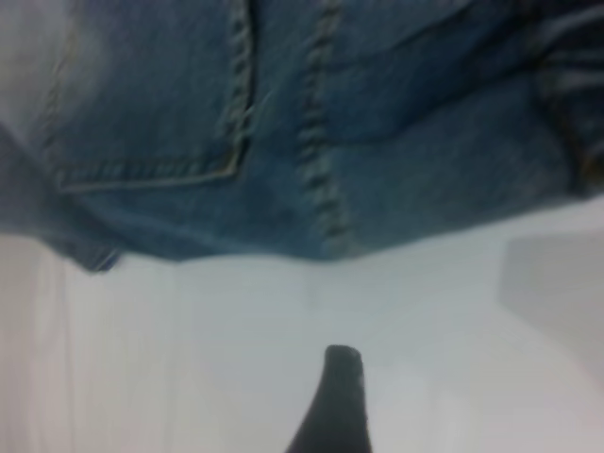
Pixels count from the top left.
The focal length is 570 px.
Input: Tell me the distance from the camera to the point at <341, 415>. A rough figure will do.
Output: 4 inches
